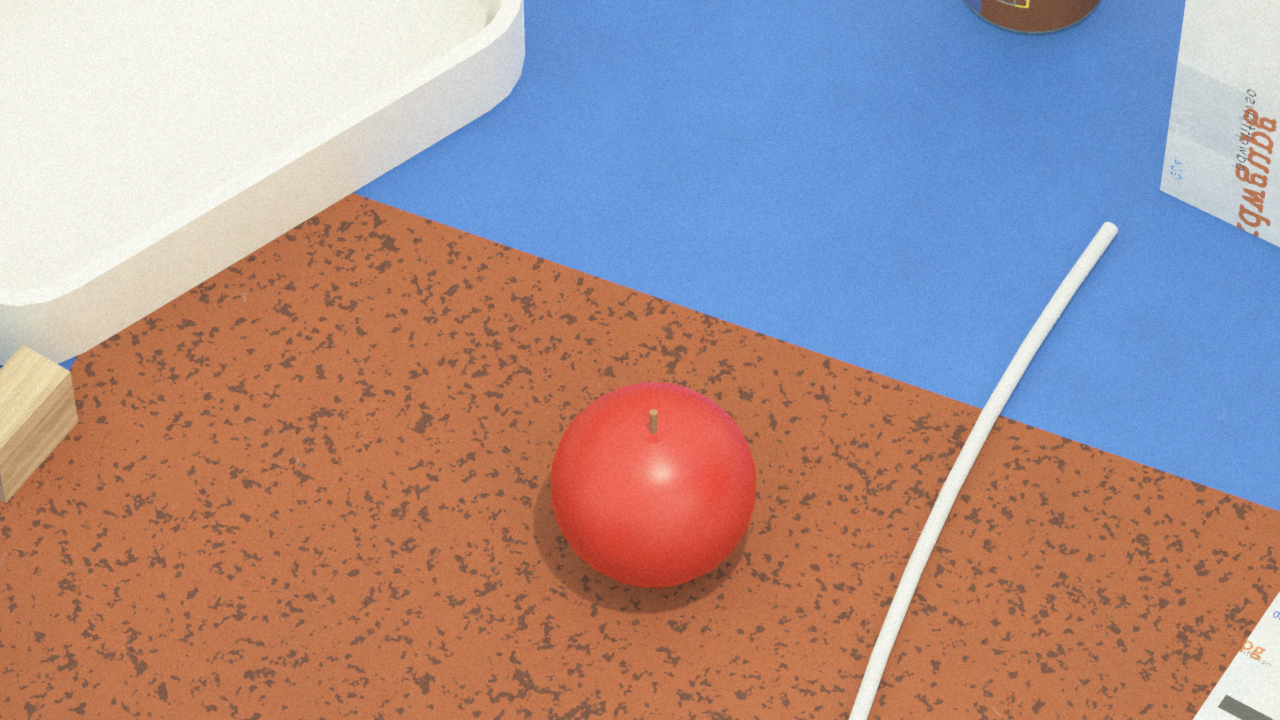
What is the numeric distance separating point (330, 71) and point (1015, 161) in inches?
9.39

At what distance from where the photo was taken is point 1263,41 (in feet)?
5.312

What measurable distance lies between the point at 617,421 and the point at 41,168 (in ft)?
0.823

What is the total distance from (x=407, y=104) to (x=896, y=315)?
180 millimetres

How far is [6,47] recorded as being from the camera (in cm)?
174.1

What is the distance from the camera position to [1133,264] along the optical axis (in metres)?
1.691

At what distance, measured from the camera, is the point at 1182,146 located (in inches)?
66.27

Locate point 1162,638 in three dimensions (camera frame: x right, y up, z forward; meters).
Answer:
(0.167, -0.089, 1.603)

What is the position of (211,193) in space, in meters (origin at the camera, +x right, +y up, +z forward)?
(-0.142, 0.055, 1.663)

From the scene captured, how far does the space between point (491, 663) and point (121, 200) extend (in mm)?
224

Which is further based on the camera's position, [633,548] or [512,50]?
[512,50]

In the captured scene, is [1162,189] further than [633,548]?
Yes

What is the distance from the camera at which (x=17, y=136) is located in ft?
5.636

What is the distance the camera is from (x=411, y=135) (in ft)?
5.600

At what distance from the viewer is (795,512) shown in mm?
1631

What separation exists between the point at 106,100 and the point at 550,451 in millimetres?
212

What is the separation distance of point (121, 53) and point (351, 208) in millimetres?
105

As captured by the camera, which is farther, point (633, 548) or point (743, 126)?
point (743, 126)

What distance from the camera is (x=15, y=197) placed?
170.3cm

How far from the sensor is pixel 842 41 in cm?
174.7

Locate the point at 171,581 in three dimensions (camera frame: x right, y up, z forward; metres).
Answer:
(-0.151, -0.071, 1.616)
